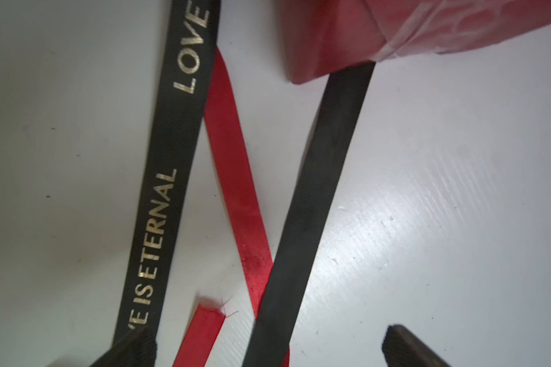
1. What horizontal direction in the frame should the black ribbon at pixel <194, 14> be shifted so that it lines up with the gripper?
right
2. would the gripper's fingertips end up beyond the red ribbon at pixel <227, 144> after going 6 cm forward?
no
3. Is the robot hand farther left than the red ribbon at pixel <227, 144>?
no
4. The black ribbon at pixel <194, 14> remains still. In the picture, must the red ribbon at pixel <227, 144> travel down or up to get to it?
up
